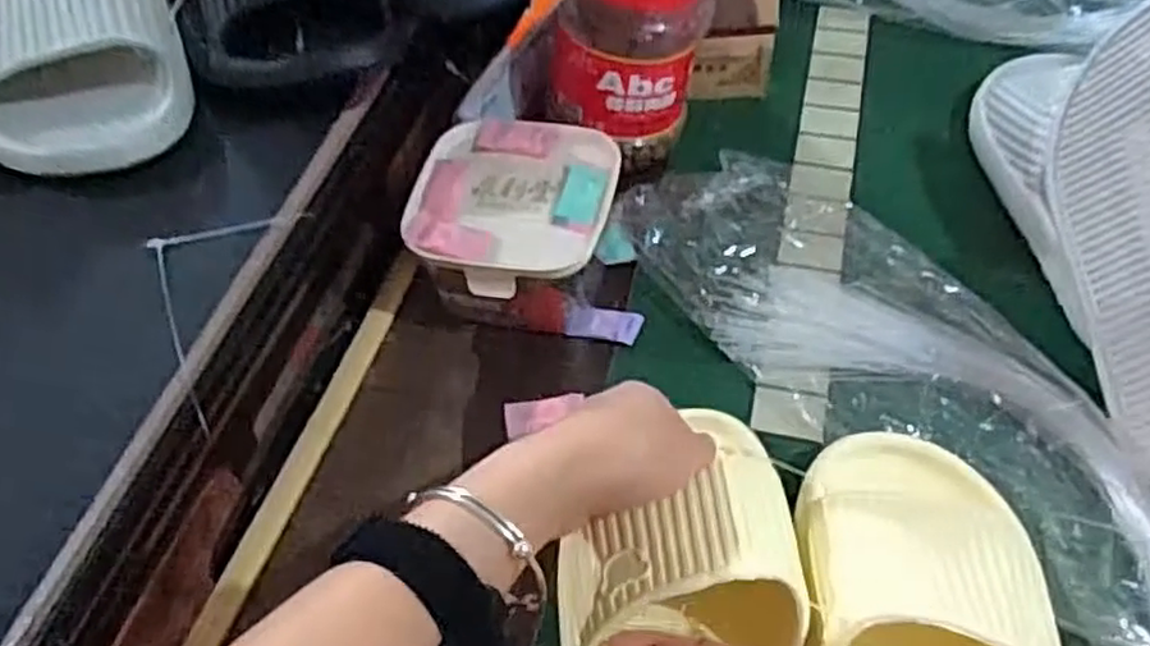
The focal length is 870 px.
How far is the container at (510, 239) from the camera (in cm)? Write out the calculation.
Edge pixels: (527, 120), (480, 320)
True span ≈ 12.0 cm
Apparent span = √((527 - 480)² + (320 - 120)²) = 205 px
Distance from the camera = focal length × true span / apparent span = 870 × 12.0 / 205 = 50.9 cm
